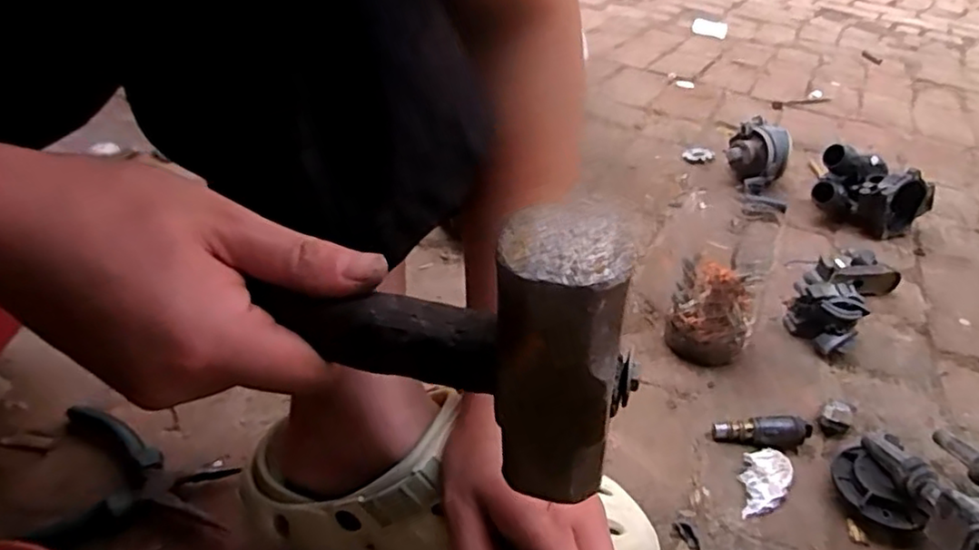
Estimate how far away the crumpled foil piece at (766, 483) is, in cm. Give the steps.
Opposite edges: (763, 448), (763, 515)
Real size ≈ 5.8 cm
Size in pixels = 515 - 448 = 67 px
Focal length ≈ 650 px
Depth = focal length · real size / size in pixels = 650 · 5.8 / 67 = 56.3 cm
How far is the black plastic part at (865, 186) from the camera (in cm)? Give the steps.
Opposite edges: (822, 162), (933, 203)
Real size ≈ 17.6 cm
Size in pixels = √((933 - 822)² + (203 - 162)²) = 118 px
Depth = focal length · real size / size in pixels = 650 · 17.6 / 118 = 96.9 cm
